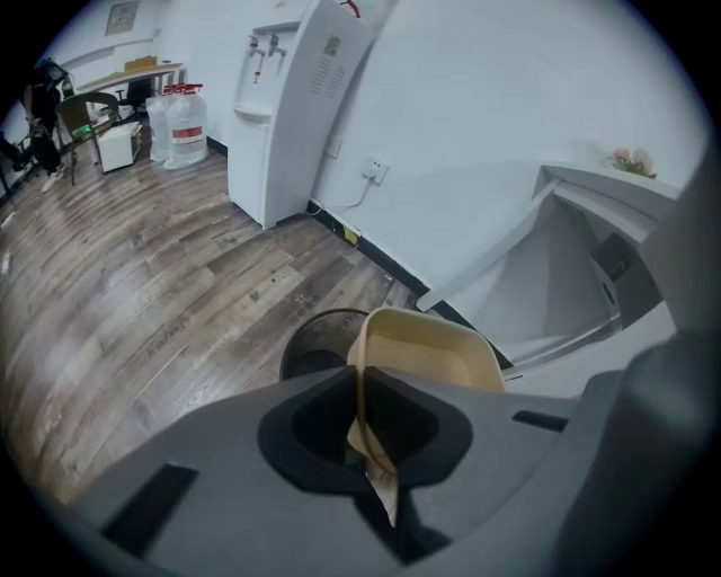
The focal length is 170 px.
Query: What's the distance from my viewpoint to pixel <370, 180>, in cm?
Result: That's 61.3 cm.
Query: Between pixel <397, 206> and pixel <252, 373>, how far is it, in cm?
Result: ~75.9 cm
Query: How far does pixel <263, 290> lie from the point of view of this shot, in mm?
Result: Pixel <263, 290> sits about 537 mm away.
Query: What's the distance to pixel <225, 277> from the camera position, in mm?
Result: 497 mm.
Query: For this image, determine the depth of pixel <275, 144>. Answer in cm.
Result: About 40.6 cm.
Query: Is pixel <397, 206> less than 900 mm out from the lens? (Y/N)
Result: Y
